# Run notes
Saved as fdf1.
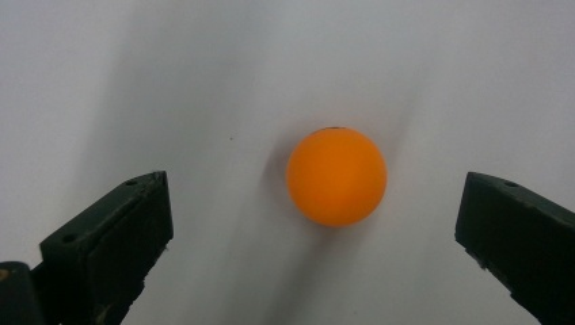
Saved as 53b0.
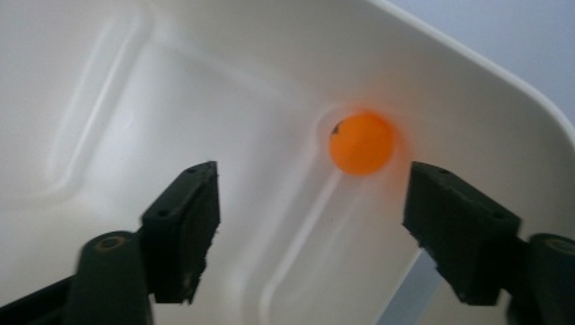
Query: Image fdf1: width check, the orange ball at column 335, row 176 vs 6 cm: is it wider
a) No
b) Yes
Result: a) No
